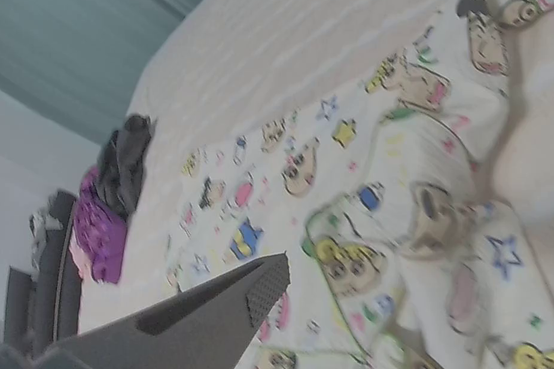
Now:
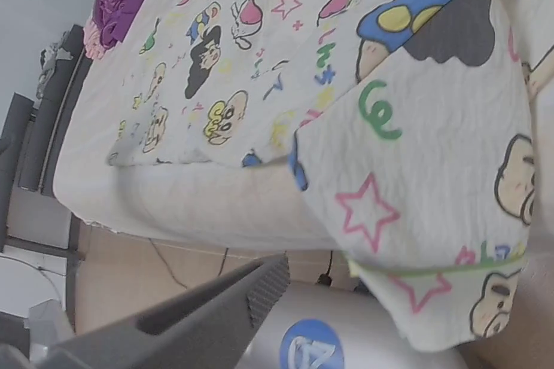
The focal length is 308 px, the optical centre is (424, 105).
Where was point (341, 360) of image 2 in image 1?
out of view
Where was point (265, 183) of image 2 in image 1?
out of view
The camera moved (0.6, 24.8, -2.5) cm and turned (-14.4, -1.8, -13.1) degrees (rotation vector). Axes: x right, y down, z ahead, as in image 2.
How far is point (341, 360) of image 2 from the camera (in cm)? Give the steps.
Match in image 1: out of view, so can't triangulate
Depth by eye ≈ 25.7 cm
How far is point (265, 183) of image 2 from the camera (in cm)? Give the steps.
Match in image 1: out of view, so can't triangulate
Depth by eye ≈ 16.2 cm
